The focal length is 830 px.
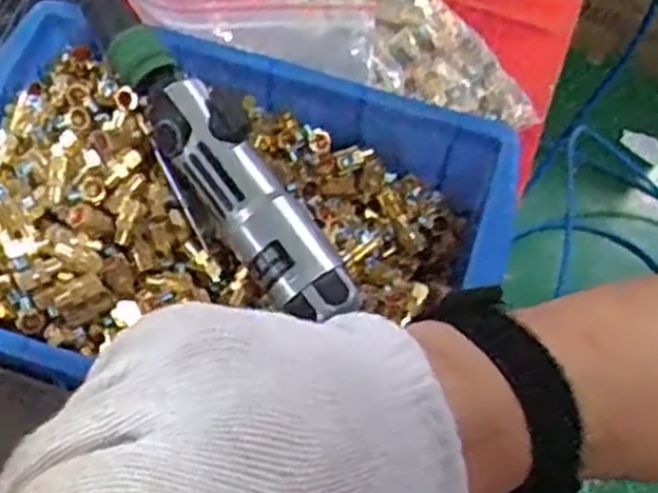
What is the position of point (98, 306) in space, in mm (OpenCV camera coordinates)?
(-117, 31, 419)

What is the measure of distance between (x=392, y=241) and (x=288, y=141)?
8.5 cm

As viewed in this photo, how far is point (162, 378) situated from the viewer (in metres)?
0.189

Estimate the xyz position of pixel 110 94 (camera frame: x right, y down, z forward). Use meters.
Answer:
(-0.125, -0.087, 0.478)

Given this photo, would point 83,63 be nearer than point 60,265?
No

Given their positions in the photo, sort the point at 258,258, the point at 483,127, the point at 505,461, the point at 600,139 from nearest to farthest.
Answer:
the point at 505,461 < the point at 258,258 < the point at 483,127 < the point at 600,139

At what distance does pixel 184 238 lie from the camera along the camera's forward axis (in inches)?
17.60

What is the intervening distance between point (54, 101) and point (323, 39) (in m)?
0.157

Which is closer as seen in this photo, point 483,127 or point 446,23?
point 483,127

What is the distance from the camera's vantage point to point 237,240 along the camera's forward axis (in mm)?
417

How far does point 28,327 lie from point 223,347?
267 mm

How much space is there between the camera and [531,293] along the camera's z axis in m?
1.652

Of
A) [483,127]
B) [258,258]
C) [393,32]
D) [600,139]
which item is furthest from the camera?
[600,139]

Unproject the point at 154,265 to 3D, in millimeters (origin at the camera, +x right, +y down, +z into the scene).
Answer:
(-91, 11, 434)

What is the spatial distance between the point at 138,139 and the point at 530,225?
1158mm

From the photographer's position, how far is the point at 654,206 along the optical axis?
5.122ft

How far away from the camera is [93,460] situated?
175mm

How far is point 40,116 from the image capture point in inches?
18.18

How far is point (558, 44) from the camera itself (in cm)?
60.7

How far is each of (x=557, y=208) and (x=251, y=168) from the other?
1.109m

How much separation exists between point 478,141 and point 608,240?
3.757ft

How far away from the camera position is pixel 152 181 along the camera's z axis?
0.457 m
